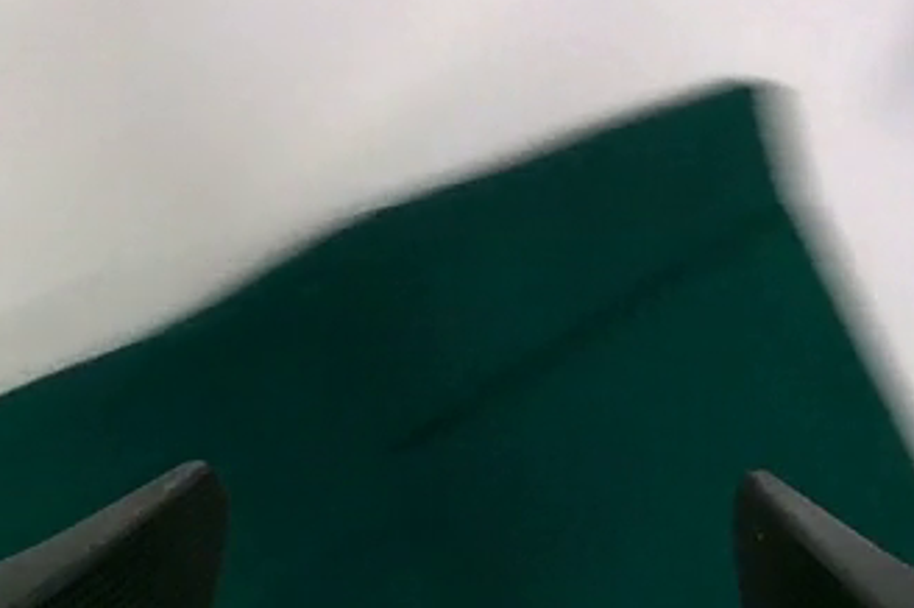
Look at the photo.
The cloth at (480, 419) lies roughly 23.7 cm from the fingertips.
